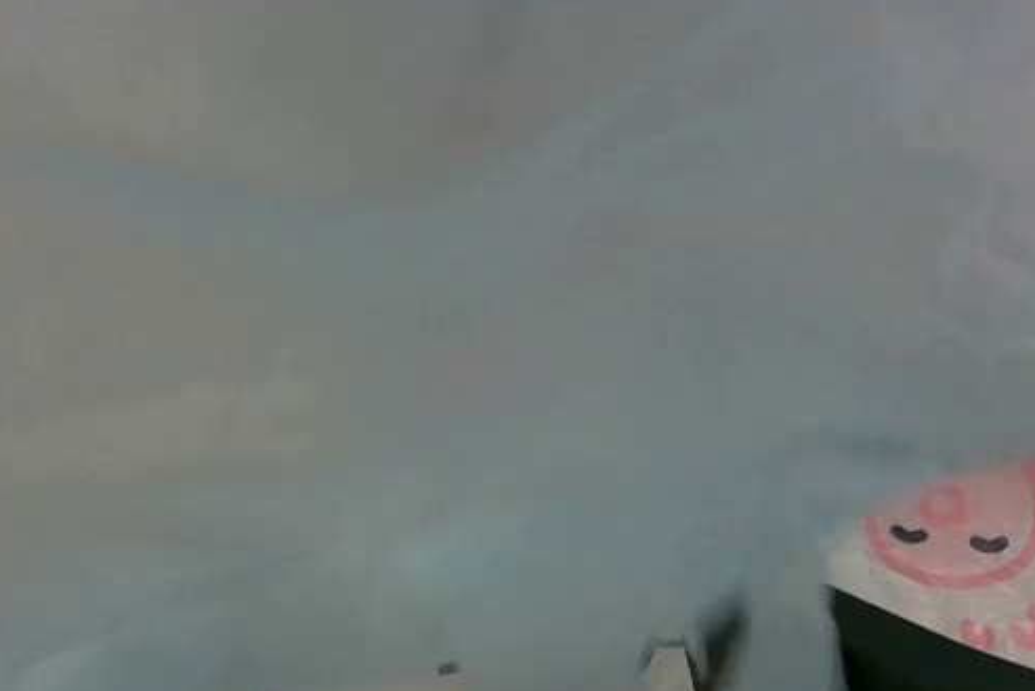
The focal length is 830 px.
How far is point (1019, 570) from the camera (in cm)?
16.9
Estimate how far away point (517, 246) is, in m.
0.20
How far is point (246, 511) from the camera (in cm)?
21.0
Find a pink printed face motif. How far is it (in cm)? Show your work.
Pixel: (970, 532)
Edge pixels: (951, 482), (974, 586)
Span in the image = sqrt((974 - 951)^2 + (586 - 482)^2) = 107 px
Real span ≈ 2.2 cm
Distance from the camera = focal length * real span / span in the image = 830 * 2.2 / 107 = 17.1 cm
